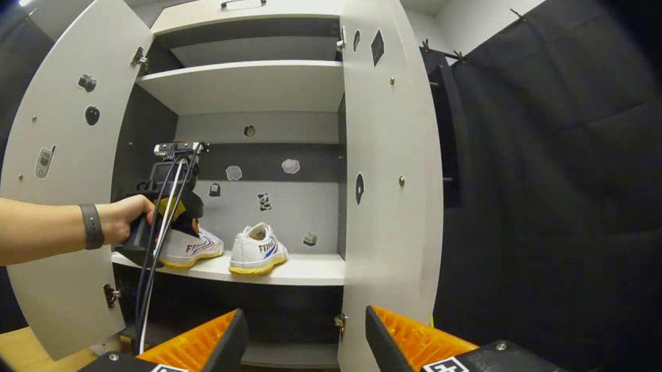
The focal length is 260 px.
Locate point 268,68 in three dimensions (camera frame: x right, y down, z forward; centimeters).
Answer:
(-12.2, -28.1, 46.3)

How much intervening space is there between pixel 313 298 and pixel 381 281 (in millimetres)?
513

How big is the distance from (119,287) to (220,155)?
0.50m

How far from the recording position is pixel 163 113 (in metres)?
0.57

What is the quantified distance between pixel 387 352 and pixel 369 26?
0.35 m

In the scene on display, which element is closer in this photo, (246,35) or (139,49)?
(139,49)

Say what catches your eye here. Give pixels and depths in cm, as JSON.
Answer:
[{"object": "shoe cabinet", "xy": [248, 88], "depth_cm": 54.5}]

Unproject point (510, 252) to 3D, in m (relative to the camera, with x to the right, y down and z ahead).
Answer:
(0.624, 0.245, 0.672)

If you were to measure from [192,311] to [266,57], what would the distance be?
835mm

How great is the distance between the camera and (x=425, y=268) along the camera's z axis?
0.14 meters

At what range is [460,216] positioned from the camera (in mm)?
858

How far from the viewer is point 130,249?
0.789 feet

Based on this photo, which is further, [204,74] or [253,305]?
[253,305]

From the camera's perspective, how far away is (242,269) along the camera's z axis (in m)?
0.36

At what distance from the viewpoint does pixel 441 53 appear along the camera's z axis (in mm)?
1027

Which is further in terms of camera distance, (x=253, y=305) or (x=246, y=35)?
(x=253, y=305)

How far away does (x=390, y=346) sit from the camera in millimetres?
97

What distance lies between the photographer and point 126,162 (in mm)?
425
